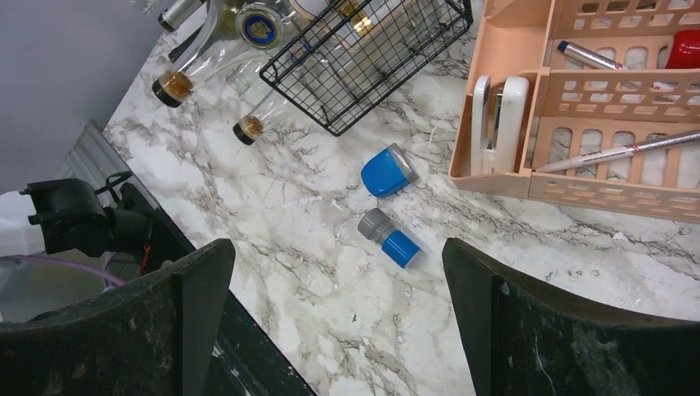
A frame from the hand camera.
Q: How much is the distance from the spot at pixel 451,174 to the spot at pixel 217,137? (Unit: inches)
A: around 14.0 inches
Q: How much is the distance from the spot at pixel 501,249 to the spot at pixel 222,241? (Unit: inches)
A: around 11.0 inches
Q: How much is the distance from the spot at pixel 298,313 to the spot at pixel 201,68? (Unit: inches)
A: around 11.0 inches
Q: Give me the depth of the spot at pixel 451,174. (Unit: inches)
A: around 12.9 inches
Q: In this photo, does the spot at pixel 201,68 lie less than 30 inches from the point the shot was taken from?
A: yes
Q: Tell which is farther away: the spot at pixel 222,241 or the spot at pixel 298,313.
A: the spot at pixel 298,313
